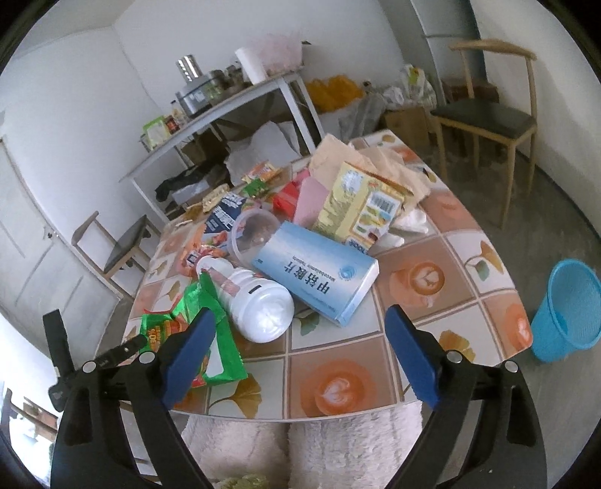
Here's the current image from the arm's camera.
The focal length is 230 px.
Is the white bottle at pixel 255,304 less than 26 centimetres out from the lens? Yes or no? Yes.
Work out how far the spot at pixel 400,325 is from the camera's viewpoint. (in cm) Approx. 9.0 centimetres.
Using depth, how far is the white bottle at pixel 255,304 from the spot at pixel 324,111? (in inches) Approx. 69.0 inches.
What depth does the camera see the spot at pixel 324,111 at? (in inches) Approx. 60.9 inches.
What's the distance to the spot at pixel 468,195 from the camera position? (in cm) Approx. 86.3 centimetres.
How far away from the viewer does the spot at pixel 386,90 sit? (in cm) Approx. 115.3 centimetres.
